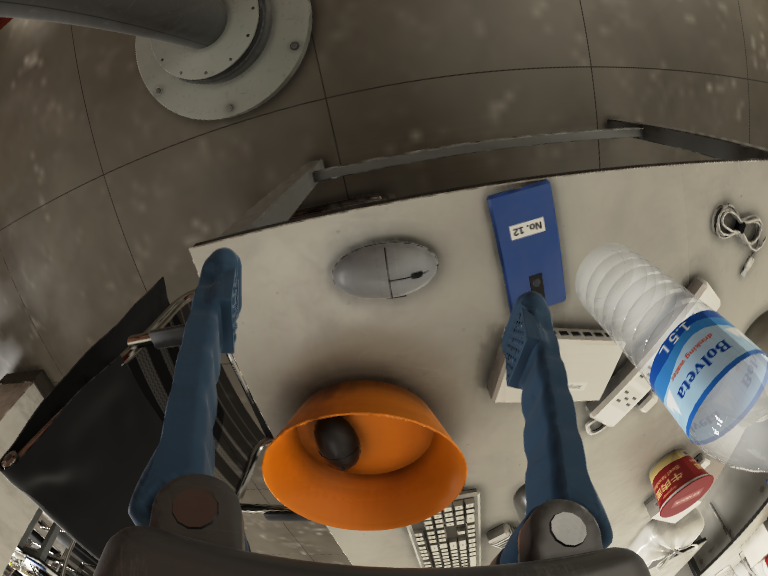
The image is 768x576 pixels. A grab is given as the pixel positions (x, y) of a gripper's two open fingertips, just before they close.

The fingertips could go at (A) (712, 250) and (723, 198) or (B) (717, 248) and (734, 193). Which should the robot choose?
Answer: B

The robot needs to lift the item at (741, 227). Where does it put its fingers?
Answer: [[731, 242], [742, 209]]

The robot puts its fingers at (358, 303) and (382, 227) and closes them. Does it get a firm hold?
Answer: Yes

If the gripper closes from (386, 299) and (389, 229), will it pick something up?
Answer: Yes

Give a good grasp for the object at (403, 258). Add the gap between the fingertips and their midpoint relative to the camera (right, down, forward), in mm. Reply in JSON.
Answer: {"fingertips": [[352, 242], [419, 291]], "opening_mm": 90, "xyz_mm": [3, -21, 405]}

